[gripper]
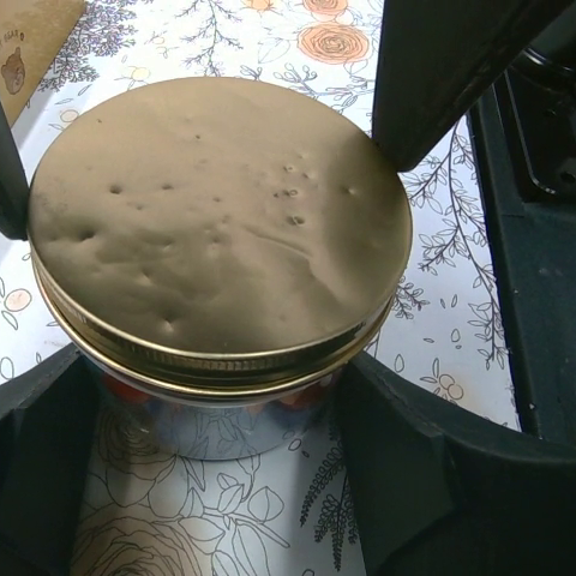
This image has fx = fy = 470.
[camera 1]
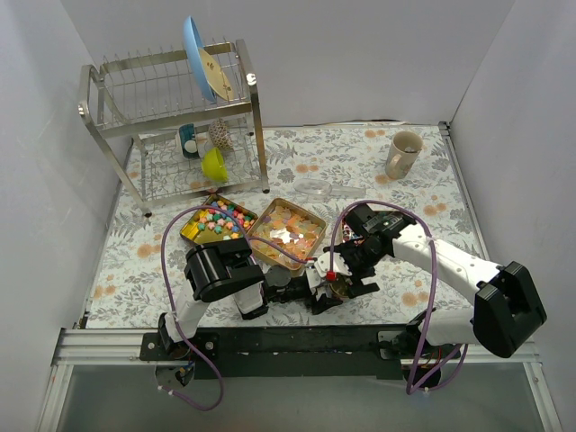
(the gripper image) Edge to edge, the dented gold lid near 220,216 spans 0.08m.
